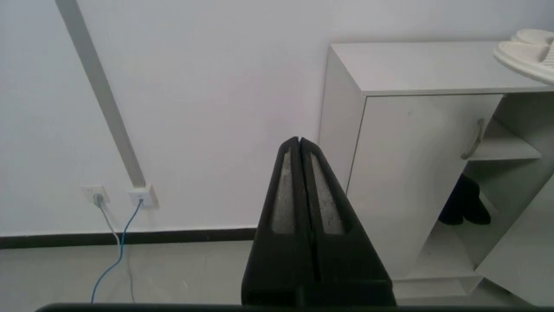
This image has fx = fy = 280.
whats closer to the camera the spot at 305,128 or the spot at 106,230 Answer: The spot at 305,128
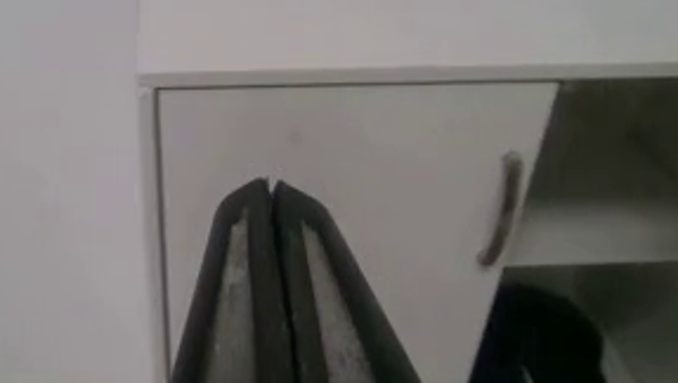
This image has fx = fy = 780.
whats closer to the camera the spot at 296,13 or the spot at 152,60 Answer: The spot at 152,60
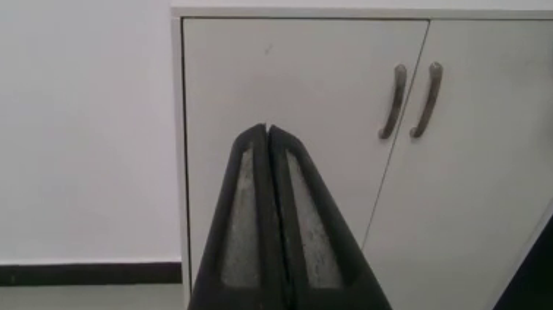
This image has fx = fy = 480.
whats closer to the camera the spot at 138,263 or the spot at 101,127 Answer: The spot at 101,127
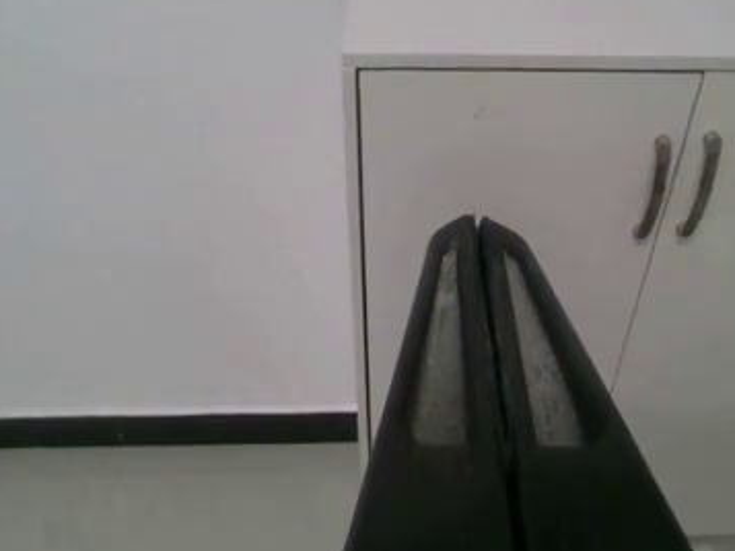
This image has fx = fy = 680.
whats closer to the camera the spot at 365,192 or the spot at 15,381 Answer: The spot at 365,192
